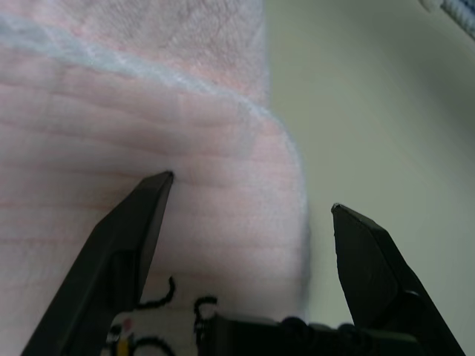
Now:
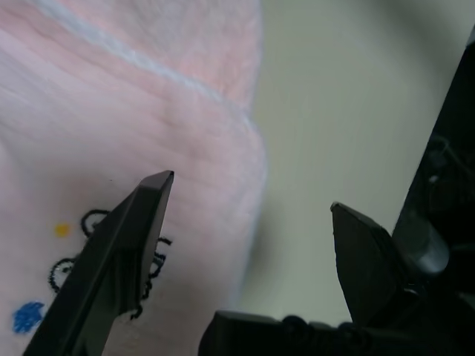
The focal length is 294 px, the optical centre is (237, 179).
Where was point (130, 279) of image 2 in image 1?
on the gripper
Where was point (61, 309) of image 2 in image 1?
on the gripper
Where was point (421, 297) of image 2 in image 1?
on the gripper
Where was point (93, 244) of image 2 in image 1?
on the gripper
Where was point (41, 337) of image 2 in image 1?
on the gripper
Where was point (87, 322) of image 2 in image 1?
on the gripper
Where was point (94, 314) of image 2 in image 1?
on the gripper
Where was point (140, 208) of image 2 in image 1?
on the gripper
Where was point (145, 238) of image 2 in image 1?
on the gripper
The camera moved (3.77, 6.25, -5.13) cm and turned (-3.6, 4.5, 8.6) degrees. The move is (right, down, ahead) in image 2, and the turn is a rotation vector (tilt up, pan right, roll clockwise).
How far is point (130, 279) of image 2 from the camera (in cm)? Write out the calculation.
Same point in image 1: it moves with the camera, so can't triangulate
Depth: about 8.0 cm
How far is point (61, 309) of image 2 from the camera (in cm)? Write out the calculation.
Same point in image 1: it moves with the camera, so can't triangulate
Depth: about 5.9 cm
